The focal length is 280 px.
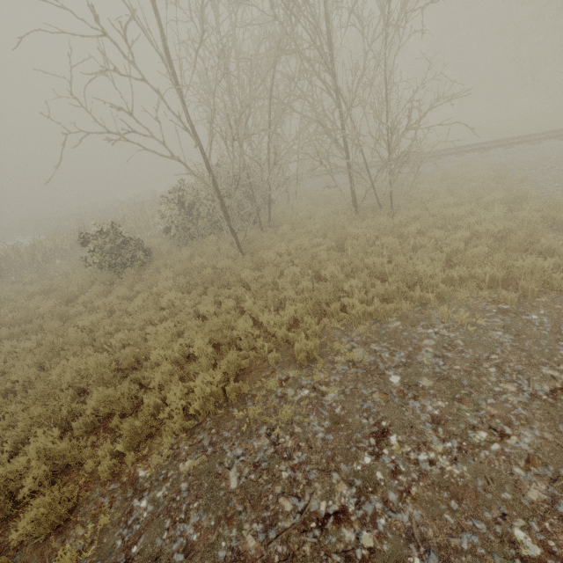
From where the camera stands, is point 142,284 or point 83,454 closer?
point 83,454

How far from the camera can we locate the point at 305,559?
2984 millimetres

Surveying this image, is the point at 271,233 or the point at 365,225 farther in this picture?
the point at 271,233

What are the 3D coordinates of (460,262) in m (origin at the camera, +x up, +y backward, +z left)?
(0.49, -7.30, -4.64)

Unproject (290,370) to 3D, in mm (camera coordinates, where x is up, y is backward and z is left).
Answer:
(-1701, -5363, -176)

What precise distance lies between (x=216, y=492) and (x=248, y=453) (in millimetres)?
605

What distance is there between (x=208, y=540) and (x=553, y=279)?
7.28 metres

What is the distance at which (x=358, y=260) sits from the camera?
24.5ft

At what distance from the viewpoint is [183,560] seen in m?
3.21

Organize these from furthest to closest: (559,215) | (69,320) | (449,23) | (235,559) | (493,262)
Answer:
(449,23)
(69,320)
(559,215)
(493,262)
(235,559)

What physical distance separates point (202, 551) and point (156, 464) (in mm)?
1494

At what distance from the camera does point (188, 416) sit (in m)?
4.97

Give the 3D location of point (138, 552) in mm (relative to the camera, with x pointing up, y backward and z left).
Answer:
(-3253, -3385, 1719)

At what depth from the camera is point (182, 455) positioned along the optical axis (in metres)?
4.35

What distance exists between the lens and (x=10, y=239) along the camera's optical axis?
3188 centimetres

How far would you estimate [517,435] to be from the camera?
11.6 ft

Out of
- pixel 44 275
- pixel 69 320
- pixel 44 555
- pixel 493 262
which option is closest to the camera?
pixel 44 555

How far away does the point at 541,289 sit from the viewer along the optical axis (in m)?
5.74

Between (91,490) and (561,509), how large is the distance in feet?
19.3

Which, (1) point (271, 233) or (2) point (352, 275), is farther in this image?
(1) point (271, 233)

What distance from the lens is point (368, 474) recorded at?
3.55 m

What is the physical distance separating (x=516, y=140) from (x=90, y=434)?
21993mm

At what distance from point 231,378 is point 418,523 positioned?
335cm
